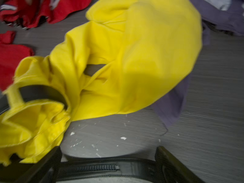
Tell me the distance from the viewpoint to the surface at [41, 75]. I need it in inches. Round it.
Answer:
7
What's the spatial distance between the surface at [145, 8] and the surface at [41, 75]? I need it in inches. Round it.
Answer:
9
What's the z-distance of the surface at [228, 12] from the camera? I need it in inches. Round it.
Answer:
10
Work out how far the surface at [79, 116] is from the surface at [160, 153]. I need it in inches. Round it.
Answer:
9
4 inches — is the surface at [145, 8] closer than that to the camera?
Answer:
no
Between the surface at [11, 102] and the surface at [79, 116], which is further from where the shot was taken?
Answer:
surface at [79, 116]
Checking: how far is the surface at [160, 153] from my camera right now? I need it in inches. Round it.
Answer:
4
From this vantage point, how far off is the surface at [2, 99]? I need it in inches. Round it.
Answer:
5
